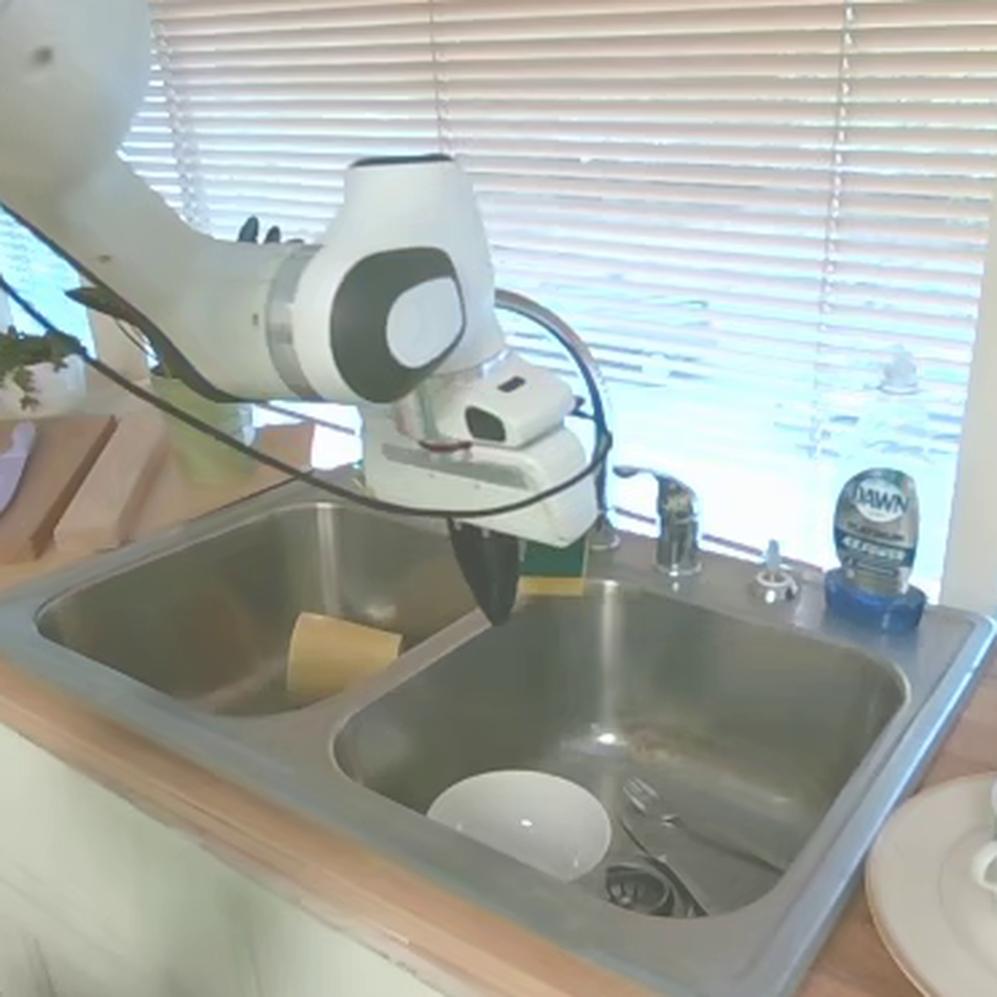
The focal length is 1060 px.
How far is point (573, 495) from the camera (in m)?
0.698
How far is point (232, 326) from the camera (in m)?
0.606
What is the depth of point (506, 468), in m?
0.709
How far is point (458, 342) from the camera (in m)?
0.634
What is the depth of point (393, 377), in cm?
59.6
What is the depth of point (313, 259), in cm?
58.8
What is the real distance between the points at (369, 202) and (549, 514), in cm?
22.2
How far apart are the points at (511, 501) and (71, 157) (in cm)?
35.5
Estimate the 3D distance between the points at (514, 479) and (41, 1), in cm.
39.1
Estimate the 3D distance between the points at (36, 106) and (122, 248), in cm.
16.6
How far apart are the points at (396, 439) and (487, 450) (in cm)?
10.6
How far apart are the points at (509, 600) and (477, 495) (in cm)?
10.5
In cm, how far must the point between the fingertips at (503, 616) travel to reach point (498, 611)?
2.1
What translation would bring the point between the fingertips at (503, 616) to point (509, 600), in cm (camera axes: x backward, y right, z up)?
1.7, 0.5, 1.3
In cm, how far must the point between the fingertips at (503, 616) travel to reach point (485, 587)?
3.5
